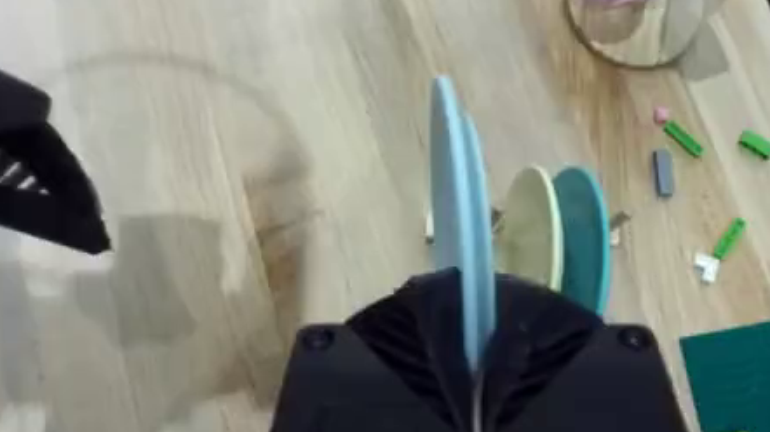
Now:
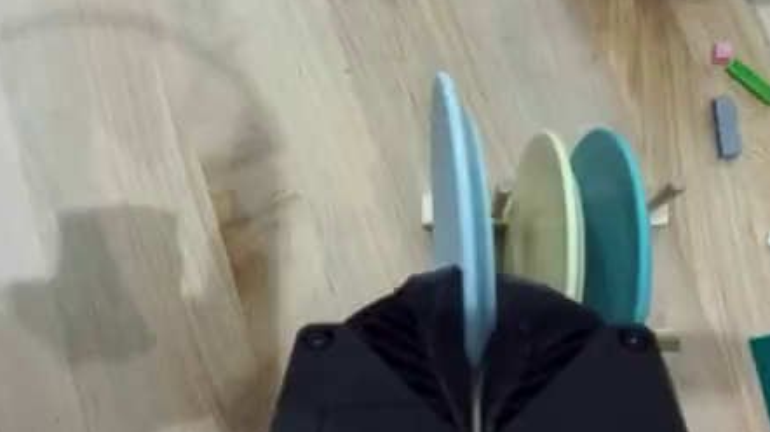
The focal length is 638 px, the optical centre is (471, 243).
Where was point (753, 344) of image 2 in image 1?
[681, 342]
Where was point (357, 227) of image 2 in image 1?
[371, 239]
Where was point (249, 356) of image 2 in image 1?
[278, 341]
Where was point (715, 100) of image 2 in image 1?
[655, 151]
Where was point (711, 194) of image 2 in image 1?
[651, 224]
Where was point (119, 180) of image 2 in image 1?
[171, 192]
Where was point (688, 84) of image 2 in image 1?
[635, 139]
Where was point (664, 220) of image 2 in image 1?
[616, 242]
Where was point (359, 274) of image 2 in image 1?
[372, 277]
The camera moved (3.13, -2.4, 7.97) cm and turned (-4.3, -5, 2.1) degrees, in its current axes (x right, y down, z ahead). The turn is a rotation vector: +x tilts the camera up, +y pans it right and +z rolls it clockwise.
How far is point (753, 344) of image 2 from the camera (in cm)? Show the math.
Same point in image 1: (681, 342)
Lens distortion: small
Without the rotation = (681, 342) rotated by (4.3, 5, -2.1) degrees = (745, 287)
Disparity in y = 287 - 344 = -57 px
Pixels from centre = 287 - 243 = 44 px
Depth = (focal length * move down - pixels from centre * move ahead) / disparity = (638 * (-2.4) - 44 * 7.97) / (-57) = (-1531.2 - 350.68) / (-57) = -1881.88 / (-57) = 33.0 cm
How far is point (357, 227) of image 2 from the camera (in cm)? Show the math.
Same point in image 1: (371, 239)
Lens distortion: small
Without the rotation = (371, 239) rotated by (4.3, 5, -2.1) degrees = (426, 194)
Disparity in x = 426 - 357 = 69 px
Pixels from centre = 426 - 471 = -45 px
Depth = (focal length * move right - pixels from centre * move ahead) / disparity = (638 * 3.13 - (-45) * 7.97) / 69 = (1996.94 - (-358.65)) / 69 = 2355.59 / 69 = 34.1 cm
